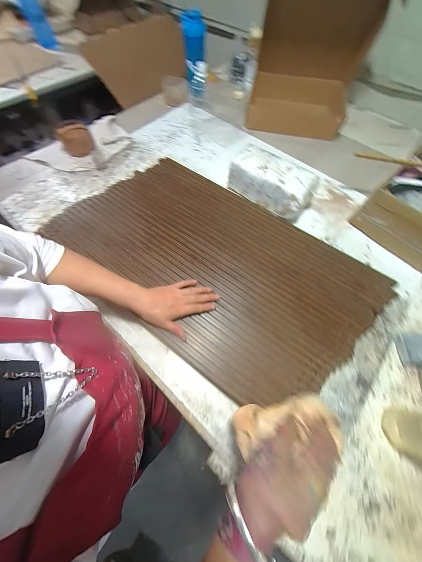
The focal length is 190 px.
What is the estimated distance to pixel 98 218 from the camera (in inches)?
21.14

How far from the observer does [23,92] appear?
1016 millimetres

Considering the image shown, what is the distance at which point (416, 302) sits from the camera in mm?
518

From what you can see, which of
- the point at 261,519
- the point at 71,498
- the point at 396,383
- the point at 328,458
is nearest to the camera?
the point at 71,498

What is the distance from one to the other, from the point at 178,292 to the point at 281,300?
23.5 centimetres

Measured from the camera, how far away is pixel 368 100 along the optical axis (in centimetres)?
89.8

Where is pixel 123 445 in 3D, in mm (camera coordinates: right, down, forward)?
(-93, 176, 207)

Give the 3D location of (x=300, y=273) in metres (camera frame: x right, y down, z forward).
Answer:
(0.221, -0.019, 0.479)

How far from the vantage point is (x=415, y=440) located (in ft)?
1.091

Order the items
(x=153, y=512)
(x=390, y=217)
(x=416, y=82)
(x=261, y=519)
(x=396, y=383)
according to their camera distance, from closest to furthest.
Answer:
1. (x=261, y=519)
2. (x=396, y=383)
3. (x=390, y=217)
4. (x=416, y=82)
5. (x=153, y=512)

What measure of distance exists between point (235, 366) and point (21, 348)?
1.068 feet

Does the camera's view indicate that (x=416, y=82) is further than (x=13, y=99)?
No

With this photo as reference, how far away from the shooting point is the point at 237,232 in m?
0.526

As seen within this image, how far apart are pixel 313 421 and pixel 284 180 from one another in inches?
21.27

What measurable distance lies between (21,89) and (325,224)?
1627 mm

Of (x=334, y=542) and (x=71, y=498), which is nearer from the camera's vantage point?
(x=71, y=498)

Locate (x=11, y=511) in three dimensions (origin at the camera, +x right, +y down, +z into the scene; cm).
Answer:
(-13.1, 15.1, 12.7)

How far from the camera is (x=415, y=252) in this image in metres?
0.526

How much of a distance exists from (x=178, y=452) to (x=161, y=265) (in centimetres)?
115.7

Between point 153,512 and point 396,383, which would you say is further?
point 153,512

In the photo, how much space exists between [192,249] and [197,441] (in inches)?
44.21

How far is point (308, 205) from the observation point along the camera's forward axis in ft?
2.069

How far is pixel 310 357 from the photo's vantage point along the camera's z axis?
1.307 ft
